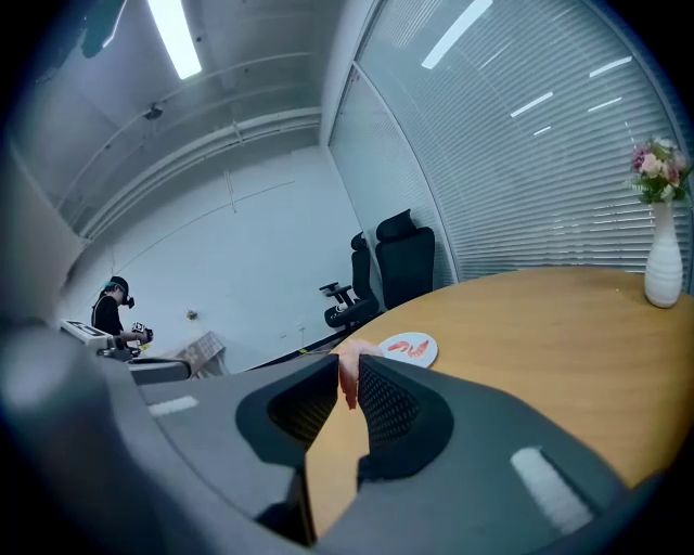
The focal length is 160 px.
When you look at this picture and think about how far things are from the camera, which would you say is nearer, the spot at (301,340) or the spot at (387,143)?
That's the spot at (387,143).
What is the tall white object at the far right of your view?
It is a white vase holding a bunch of flowers.
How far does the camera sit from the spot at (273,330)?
About 1.84 m.
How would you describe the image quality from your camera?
Fisheye distortion, dark corners, slightly soft focus
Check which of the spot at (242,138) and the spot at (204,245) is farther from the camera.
The spot at (204,245), I'd say.
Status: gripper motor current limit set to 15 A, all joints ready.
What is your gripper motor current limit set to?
15 A
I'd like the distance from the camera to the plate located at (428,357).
Roughly 0.30 m.
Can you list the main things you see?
Table, plate, shrimp, vase of flowers, office chairs, blinds, a person, gripper jaws
